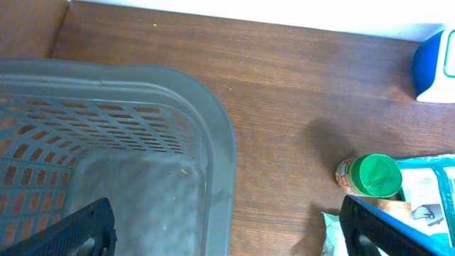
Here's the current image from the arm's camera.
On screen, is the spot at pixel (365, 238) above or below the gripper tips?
below

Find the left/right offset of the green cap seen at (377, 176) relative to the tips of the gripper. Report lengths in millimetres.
229 millimetres right

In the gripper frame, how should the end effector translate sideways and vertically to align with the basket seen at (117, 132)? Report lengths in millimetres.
143 millimetres left; 64 millimetres down

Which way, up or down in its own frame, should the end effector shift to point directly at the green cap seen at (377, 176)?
down

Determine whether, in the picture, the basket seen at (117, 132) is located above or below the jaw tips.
above

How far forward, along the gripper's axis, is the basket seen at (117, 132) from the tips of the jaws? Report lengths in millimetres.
195 millimetres

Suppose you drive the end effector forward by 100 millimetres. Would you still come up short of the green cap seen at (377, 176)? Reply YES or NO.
YES

